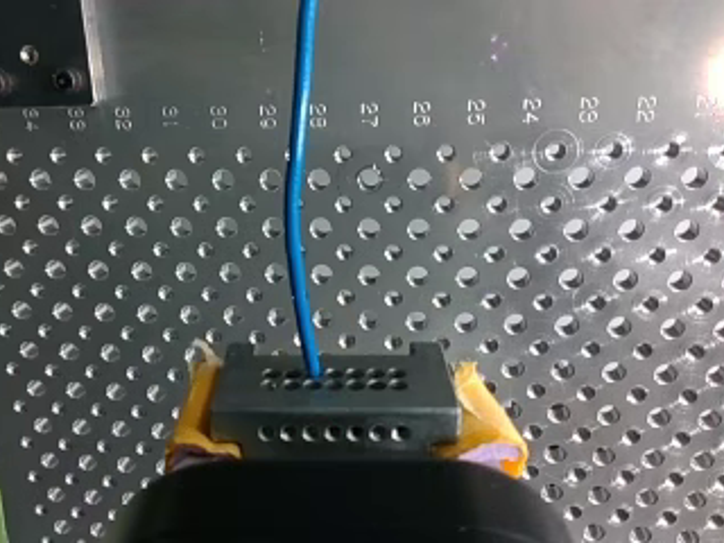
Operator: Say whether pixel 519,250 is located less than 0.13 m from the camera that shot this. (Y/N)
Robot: N
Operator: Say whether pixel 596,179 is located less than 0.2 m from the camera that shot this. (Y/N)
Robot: N
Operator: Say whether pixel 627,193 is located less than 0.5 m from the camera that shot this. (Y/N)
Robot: Y
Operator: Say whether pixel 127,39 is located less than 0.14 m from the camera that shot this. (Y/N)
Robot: N
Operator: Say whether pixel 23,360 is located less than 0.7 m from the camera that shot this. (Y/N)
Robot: Y
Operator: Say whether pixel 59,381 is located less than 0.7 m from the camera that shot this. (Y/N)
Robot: Y
